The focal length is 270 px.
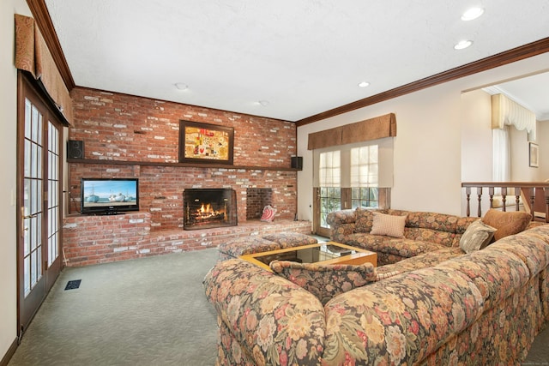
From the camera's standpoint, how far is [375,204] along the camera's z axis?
4.76 meters

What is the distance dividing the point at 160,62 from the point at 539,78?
17.7ft

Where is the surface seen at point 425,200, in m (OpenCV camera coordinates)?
(2.23, 0.25, 3.99)

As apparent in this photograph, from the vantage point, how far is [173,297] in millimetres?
2779

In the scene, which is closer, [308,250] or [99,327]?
[99,327]

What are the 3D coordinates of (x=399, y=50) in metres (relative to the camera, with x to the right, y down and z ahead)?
(1.40, -1.49, 3.02)

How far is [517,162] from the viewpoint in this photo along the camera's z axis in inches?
215

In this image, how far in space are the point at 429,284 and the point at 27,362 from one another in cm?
250

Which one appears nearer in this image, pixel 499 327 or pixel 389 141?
pixel 499 327

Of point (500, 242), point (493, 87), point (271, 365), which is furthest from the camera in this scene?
point (493, 87)

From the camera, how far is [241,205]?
5809mm

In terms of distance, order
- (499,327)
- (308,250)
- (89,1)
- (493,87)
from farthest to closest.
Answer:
(493,87)
(308,250)
(89,1)
(499,327)

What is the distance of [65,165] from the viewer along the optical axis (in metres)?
4.07

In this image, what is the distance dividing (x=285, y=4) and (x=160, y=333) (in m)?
2.88

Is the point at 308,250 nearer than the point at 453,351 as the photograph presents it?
No

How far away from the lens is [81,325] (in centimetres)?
225

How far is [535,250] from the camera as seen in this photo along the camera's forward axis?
178 centimetres

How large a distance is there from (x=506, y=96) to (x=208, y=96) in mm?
5231

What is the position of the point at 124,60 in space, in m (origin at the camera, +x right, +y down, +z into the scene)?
(-1.86, -1.52, 3.34)

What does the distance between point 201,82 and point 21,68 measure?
2342mm

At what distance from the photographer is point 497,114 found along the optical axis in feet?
14.8

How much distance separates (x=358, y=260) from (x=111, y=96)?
15.1 feet

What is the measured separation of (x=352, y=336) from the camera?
0.81 metres
